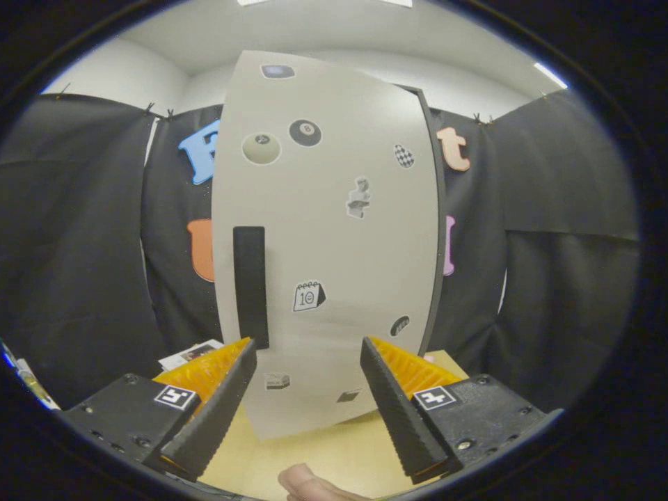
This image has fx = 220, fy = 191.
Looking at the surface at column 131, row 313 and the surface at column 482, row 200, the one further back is the surface at column 482, row 200.
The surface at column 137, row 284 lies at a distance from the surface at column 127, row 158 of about 69.0 centimetres.
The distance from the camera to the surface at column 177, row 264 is 80.8 centimetres.
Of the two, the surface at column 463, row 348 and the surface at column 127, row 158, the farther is the surface at column 463, row 348.
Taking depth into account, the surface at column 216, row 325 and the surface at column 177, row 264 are 36.0 centimetres apart.
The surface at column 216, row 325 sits 83.5 centimetres from the camera.
